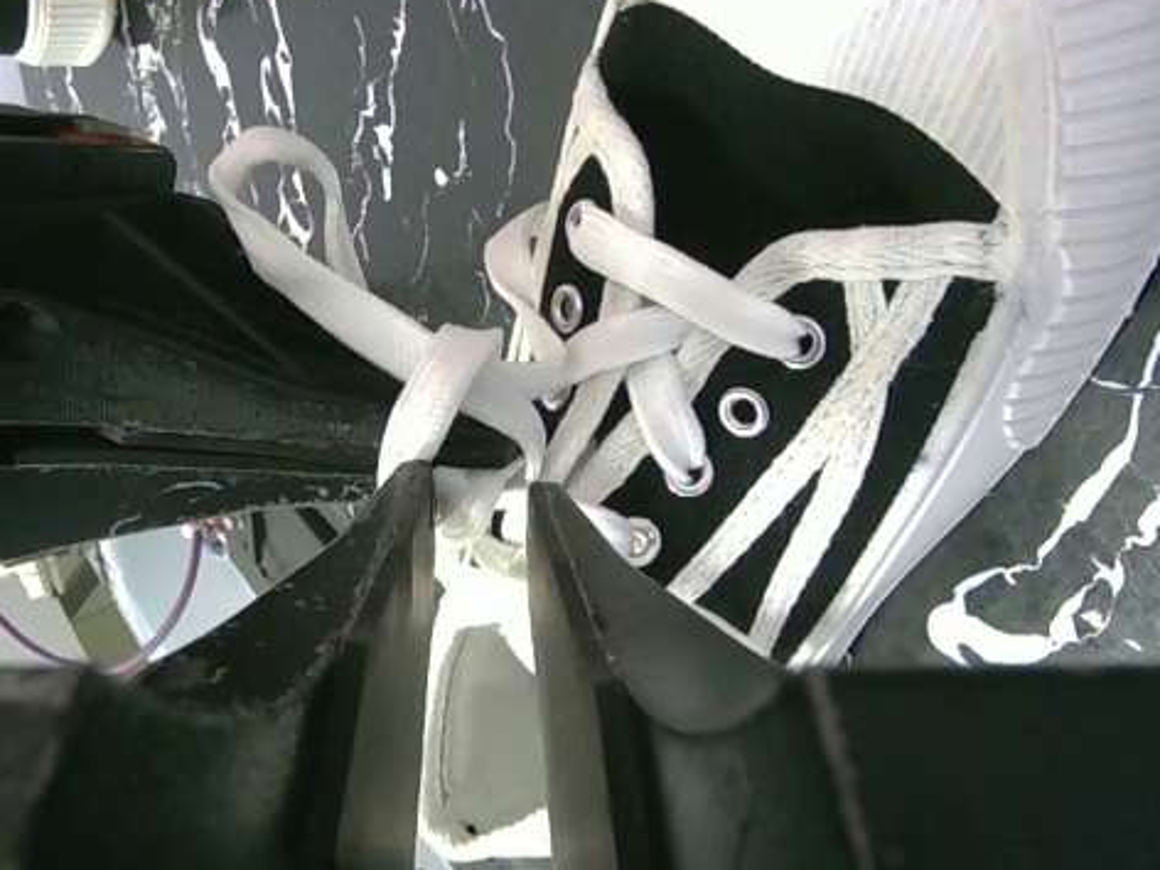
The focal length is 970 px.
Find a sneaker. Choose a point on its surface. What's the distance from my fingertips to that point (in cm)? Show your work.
Where the fingertips would meet: pixel (470, 498), depth ≈ 14.9 cm
Sneaker: pixel (890, 114), depth ≈ 13.5 cm
Ahead = object depth - fingertip depth = 13.5 - 14.9 = -1.4 cm
Right of the fingertips ≈ 6.0 cm
Down from the fingertips ≈ -5.6 cm
Distance = √(ahead² + right² + down²) = √((-1.4)² + 6.0² + (-5.6)²) = 8.3 cm
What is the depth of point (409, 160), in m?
0.308
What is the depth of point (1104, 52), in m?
0.120
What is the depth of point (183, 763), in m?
0.036
